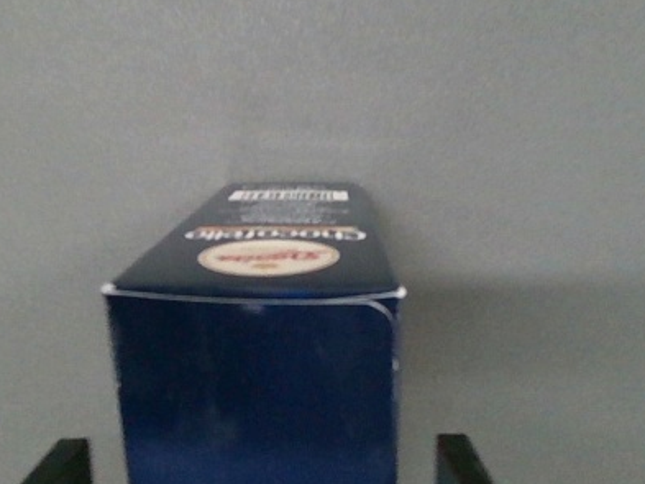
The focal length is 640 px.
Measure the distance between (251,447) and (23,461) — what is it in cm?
14.3

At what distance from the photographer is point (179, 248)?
115 millimetres

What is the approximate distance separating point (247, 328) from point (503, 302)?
0.112 m

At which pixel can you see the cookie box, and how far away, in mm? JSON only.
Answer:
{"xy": [260, 378], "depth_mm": 95}

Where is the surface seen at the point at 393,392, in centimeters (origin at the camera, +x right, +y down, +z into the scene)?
(1.0, 2.3, 9.6)

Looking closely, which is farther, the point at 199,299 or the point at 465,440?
the point at 465,440

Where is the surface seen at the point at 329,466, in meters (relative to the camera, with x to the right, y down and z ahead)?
(0.001, 0.035, 0.099)

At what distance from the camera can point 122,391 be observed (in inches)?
3.75

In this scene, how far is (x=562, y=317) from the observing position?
0.187 metres

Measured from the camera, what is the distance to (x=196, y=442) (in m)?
0.098

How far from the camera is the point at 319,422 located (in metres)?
0.097

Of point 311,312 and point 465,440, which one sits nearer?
point 311,312

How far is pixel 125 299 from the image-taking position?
9.1 cm

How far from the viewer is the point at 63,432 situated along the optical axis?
20.0 cm

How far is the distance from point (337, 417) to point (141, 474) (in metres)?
0.033

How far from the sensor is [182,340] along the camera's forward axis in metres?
0.093
